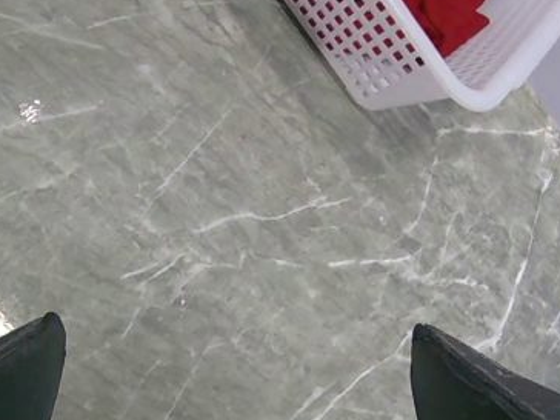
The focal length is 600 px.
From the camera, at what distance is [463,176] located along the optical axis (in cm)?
52.9

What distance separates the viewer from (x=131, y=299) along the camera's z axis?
1.102 ft

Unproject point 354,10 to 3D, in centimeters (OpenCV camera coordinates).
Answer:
(4.8, -12.8, 40.1)

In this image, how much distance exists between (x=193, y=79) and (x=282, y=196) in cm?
9.7

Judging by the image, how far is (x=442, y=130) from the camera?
20.84 inches

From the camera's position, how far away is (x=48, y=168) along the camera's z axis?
33.0 centimetres

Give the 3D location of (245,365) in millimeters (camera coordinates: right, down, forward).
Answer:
(-21, 96, 364)

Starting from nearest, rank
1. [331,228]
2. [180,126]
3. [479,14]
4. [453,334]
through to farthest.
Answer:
[180,126] < [331,228] < [453,334] < [479,14]

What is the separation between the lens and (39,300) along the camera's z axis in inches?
12.13

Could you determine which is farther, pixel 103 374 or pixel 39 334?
pixel 103 374

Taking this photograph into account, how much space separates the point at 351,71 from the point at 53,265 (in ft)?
0.829

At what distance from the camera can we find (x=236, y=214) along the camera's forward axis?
1.281ft

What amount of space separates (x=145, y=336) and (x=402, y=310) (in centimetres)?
20.3

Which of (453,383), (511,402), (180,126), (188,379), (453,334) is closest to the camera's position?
(511,402)

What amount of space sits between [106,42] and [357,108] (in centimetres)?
19.8

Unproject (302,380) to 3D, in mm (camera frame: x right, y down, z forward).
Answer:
(14, 111, 384)

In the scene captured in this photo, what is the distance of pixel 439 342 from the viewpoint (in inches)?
5.05

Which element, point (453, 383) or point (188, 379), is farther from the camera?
point (188, 379)

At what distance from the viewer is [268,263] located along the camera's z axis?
1.293 feet

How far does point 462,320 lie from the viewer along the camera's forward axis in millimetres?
481

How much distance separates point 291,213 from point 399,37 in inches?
5.14

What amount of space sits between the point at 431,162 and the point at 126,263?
28.2cm

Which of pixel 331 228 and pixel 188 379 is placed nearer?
pixel 188 379
